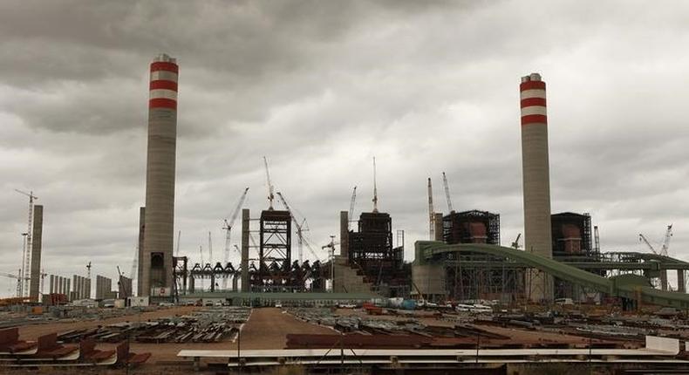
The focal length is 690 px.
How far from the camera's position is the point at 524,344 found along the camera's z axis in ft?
152

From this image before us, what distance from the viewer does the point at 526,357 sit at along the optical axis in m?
39.3

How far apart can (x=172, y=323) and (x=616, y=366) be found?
51526 mm

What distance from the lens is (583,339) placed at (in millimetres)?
59469

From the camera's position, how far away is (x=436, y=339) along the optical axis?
51344mm

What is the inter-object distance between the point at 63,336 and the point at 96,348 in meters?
9.81

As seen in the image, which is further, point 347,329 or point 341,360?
point 347,329

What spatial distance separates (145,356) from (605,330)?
49.8 m

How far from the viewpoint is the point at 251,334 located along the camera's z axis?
64.5 metres

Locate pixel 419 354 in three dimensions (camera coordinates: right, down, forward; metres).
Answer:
(4.14, 9.28, 38.34)

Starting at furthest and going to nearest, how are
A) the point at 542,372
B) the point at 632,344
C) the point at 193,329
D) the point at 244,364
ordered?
the point at 193,329 → the point at 632,344 → the point at 244,364 → the point at 542,372

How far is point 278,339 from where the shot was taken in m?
57.8

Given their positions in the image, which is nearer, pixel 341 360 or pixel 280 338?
pixel 341 360

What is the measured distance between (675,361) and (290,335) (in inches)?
989

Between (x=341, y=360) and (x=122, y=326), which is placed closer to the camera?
(x=341, y=360)

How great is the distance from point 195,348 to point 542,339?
28396 millimetres

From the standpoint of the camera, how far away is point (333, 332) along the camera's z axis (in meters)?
65.0

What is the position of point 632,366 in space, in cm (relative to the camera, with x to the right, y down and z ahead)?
(1517, 944, 3634)

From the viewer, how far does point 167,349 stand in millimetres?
47781

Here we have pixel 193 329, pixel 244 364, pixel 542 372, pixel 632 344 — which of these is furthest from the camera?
pixel 193 329

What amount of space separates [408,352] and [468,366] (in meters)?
4.90

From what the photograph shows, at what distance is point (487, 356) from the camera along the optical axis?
39.0 metres

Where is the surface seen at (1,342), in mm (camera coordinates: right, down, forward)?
(-20071, 9054, 40375)
